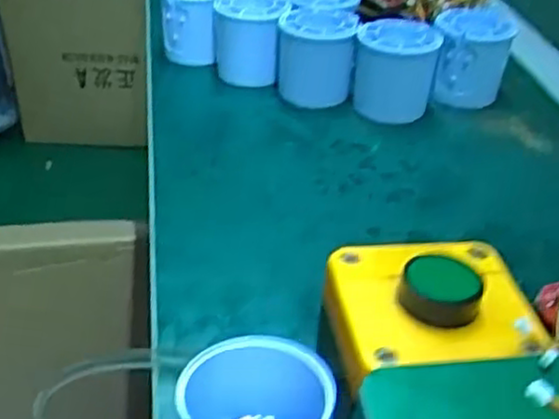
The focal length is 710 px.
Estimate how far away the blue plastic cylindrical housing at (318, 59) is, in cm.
50.8
